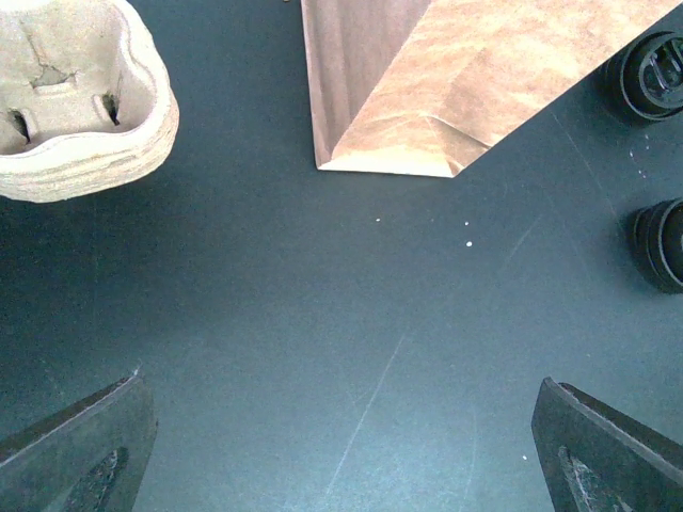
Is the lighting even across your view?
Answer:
No, the left side of the dark surface is more shadowed, while there is a soft glare toward the bottom centre.
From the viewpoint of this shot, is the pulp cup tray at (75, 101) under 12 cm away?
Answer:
No
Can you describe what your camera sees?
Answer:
Between two open gripper fingers is a scuffed dark surface with a molded pulp tray at the upper left, a brown paper item at the top, and two black cylindrical objects at the right edge.
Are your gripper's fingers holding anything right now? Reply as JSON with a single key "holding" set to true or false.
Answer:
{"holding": false}
